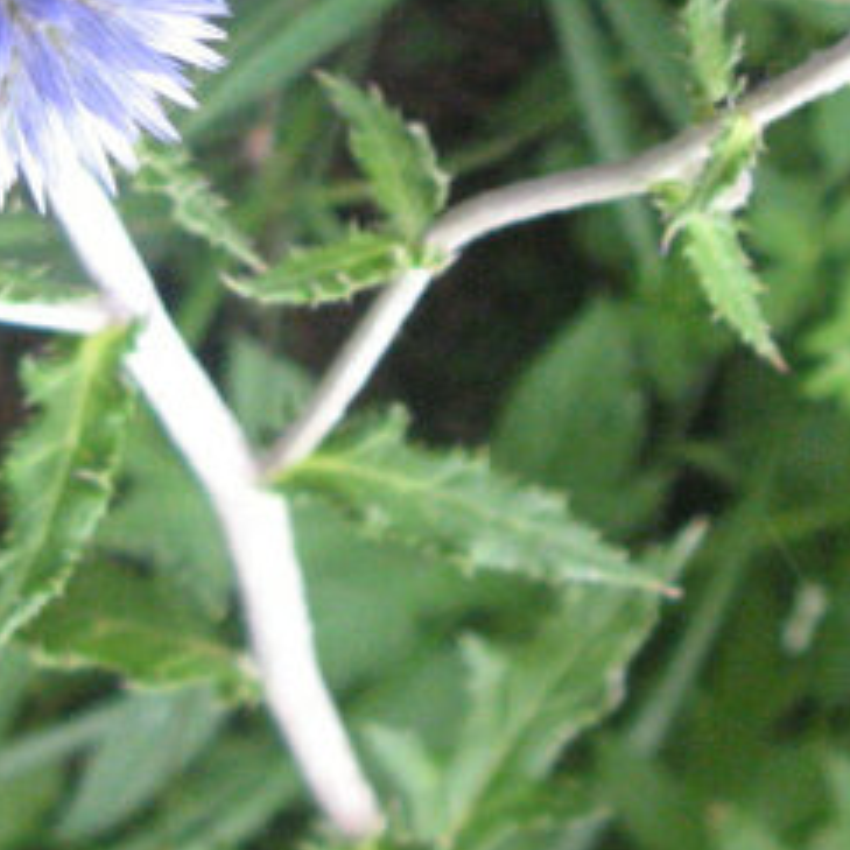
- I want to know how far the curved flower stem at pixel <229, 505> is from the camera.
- 19.8 centimeters
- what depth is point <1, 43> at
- 15.7 centimeters
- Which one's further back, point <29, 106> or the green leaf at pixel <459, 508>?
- the green leaf at pixel <459, 508>
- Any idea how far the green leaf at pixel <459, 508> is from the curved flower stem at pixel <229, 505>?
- 1.8 centimeters
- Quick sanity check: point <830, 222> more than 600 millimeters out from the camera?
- nope
